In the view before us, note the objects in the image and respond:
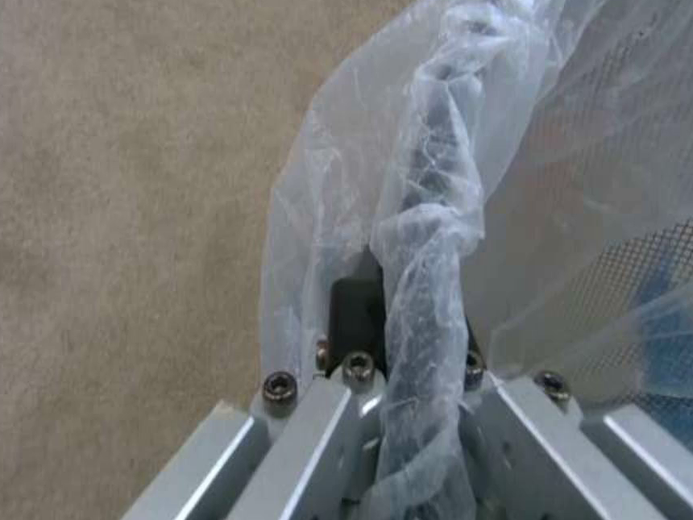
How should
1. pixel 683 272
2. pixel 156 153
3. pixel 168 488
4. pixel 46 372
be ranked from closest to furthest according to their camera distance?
pixel 168 488, pixel 683 272, pixel 46 372, pixel 156 153

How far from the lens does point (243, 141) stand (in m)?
0.51

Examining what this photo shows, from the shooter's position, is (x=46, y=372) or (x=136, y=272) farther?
(x=136, y=272)

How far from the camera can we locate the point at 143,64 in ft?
1.76

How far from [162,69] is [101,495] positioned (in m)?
0.40

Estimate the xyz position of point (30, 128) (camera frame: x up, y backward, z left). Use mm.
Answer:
(118, -477, 380)

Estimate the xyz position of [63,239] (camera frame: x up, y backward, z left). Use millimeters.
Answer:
(16, -427, 306)

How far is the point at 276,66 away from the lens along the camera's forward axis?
56.1 centimetres

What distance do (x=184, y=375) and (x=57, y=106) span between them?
0.32 m

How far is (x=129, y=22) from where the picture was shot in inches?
22.17

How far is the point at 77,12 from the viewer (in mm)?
560

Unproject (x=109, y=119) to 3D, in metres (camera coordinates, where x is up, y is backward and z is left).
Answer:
(0.131, -0.494, 0.295)

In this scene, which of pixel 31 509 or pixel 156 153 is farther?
pixel 156 153

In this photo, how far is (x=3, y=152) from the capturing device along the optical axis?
461mm

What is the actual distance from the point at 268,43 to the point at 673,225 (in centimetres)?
52.6

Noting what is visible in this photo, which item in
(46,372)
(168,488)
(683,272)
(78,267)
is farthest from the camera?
(78,267)

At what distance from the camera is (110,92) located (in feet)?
1.68

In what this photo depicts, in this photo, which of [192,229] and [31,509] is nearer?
[31,509]

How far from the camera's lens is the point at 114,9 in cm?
57.0

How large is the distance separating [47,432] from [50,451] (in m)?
0.01

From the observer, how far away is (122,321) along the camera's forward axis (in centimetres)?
40.0

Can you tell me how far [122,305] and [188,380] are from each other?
0.10 metres

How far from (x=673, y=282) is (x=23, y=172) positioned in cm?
59.8
